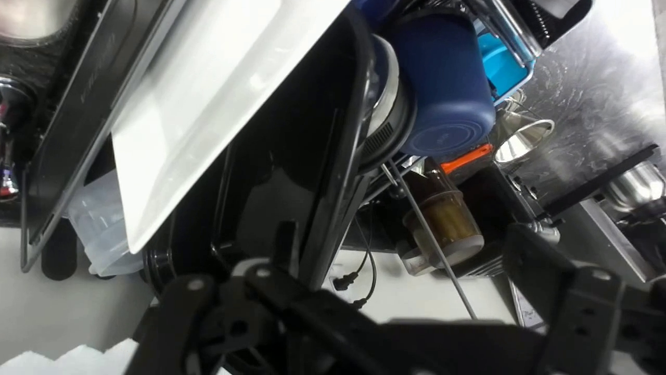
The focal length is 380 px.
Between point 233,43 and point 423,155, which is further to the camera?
point 423,155

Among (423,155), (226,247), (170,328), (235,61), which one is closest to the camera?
(170,328)

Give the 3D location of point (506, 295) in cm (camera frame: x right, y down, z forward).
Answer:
(55.9, 34.3, 123.3)

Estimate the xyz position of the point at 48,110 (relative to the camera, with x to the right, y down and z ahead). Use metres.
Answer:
(-0.258, -0.071, 0.347)

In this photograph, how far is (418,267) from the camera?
81.0 cm

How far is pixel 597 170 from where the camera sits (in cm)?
128.9

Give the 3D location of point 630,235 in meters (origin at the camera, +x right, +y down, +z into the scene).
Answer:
(1.084, 0.170, 1.393)

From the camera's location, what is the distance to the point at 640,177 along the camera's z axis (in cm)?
128.1

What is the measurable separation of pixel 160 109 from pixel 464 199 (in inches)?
35.43

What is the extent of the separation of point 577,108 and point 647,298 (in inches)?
34.21

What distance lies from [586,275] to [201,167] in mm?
150

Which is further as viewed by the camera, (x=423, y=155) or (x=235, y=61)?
(x=423, y=155)

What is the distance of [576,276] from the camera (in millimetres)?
118

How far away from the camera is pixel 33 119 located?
355mm

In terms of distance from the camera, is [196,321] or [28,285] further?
[28,285]

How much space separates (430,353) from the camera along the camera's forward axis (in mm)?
83

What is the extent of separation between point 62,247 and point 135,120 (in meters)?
0.214

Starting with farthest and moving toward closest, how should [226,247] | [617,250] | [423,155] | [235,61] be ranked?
1. [617,250]
2. [423,155]
3. [226,247]
4. [235,61]

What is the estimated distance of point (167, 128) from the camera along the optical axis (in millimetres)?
214

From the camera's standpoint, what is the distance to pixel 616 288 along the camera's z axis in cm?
10.9

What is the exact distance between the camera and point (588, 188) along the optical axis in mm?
1348

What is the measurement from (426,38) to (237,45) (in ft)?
0.616

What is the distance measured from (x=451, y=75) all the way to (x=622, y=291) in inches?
8.94
